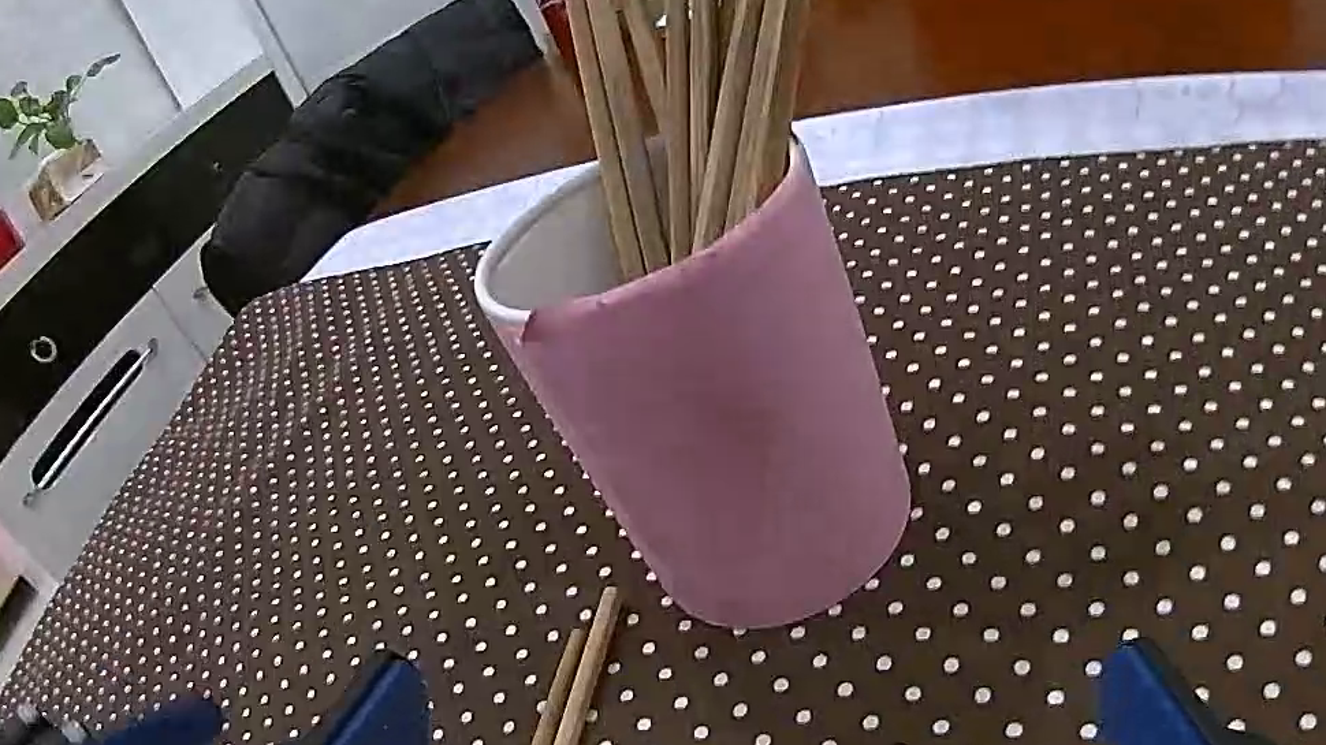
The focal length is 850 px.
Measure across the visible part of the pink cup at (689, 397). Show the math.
Actual size: about 7.5 cm
Edges: (563, 438), (866, 340)
Apparent size = sqrt((866 - 563)^2 + (438 - 340)^2) = 318 px
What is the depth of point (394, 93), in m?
0.764
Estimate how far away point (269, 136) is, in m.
1.224
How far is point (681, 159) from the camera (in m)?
0.207
